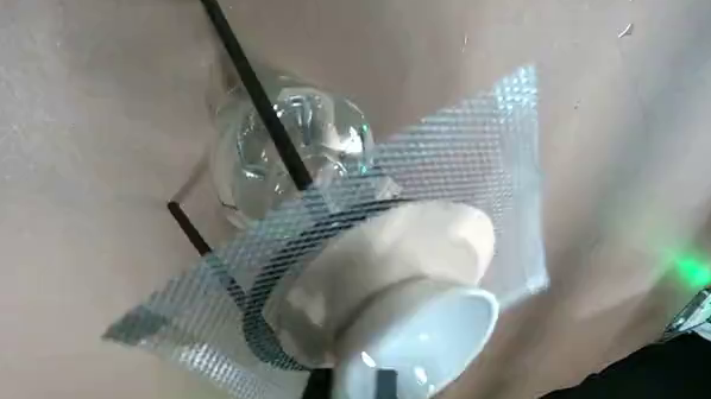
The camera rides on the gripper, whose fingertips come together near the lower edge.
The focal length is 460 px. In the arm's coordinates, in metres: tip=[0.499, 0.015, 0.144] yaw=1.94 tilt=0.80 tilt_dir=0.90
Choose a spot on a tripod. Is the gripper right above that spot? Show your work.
Tripod: at (255, 84)
Spot straight below the gripper: (356, 393)
Offset right in the picture ~ 0.005 m (as if seen from straight overhead; perspective puts the point's pixel left of the landing spot)
Offset up in the picture ~ 0.072 m
Picture right, in the arm's axes = (cos(yaw), sin(yaw)) = (cos(1.94), sin(1.94)) = (-0.361, 0.933)
Picture up, in the arm's axes = (-sin(yaw), cos(yaw)) = (-0.933, -0.361)
Move = offset right * picture right + offset up * picture up = 0.005 * (-0.361, 0.933) + 0.072 * (-0.933, -0.361) = (-0.069, -0.021) m
New position = tip + move = (0.499, 0.015) + (-0.069, -0.021) = (0.430, -0.006) m
Length of the move = sqrt((-0.069)**2 + (-0.021)**2) = 0.072 m
Lined up (within 0.02 m)? 0.072 >= 0.02, so no
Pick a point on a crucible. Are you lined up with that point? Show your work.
Crucible: at (433, 327)
Spot straight below the gripper: (356, 393)
Offset right in the picture ~ 0.026 m
Offset up in the picture ~ 0.024 m
Picture right, in the arm's axes = (cos(yaw), sin(yaw)) = (cos(1.94), sin(1.94)) = (-0.361, 0.933)
Picture up, in the arm's axes = (-sin(yaw), cos(yaw)) = (-0.933, -0.361)
Move = offset right * picture right + offset up * picture up = 0.026 * (-0.361, 0.933) + 0.024 * (-0.933, -0.361) = (-0.032, 0.016) m
New position = tip + move = (0.499, 0.015) + (-0.032, 0.016) = (0.467, 0.031) m
Length of the move = sqrt((-0.032)**2 + 0.016**2) = 0.036 m
Lined up (within 0.02 m)? 0.036 >= 0.02, so no
